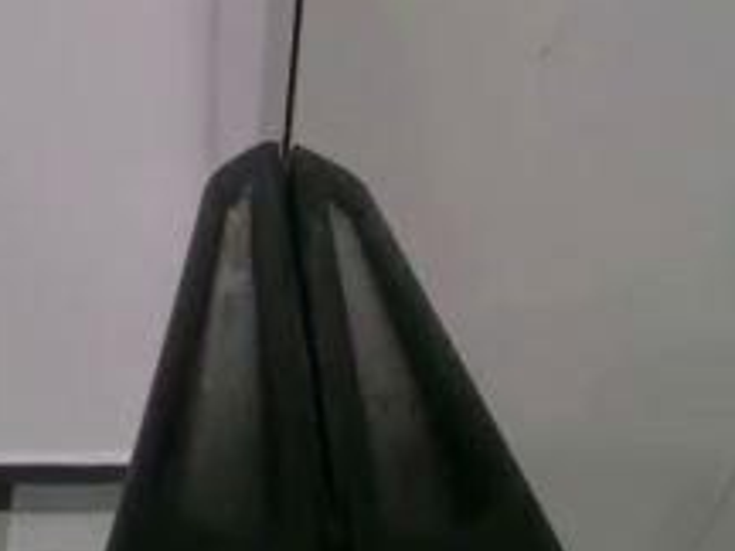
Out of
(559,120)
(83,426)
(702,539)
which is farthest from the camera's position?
(83,426)

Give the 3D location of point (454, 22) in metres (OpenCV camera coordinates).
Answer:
(0.024, -0.076, 0.337)

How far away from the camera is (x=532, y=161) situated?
15.08 inches

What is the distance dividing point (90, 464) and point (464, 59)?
65.7 centimetres

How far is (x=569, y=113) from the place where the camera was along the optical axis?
37.2cm

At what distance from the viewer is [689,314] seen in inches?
18.11

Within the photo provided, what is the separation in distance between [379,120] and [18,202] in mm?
412

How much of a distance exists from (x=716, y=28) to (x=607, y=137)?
47mm

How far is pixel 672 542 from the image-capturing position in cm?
59.8

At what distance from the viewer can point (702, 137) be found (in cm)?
39.2

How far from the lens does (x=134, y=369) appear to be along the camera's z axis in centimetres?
81.3

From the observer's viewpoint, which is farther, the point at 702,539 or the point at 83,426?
the point at 83,426

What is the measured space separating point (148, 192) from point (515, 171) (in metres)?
0.38

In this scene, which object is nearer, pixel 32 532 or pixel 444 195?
pixel 444 195

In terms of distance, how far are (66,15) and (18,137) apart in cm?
9.4

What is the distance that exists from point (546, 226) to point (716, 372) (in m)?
0.13

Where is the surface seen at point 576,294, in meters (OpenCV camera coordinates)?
(0.076, 0.007, 0.438)

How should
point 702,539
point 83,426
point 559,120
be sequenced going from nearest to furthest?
point 559,120 → point 702,539 → point 83,426

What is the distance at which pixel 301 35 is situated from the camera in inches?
12.84

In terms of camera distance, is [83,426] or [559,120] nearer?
[559,120]

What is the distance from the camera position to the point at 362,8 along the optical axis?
326 mm

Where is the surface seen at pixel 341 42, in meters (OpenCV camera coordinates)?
(-0.009, -0.070, 0.332)

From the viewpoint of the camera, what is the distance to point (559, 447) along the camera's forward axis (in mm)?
515
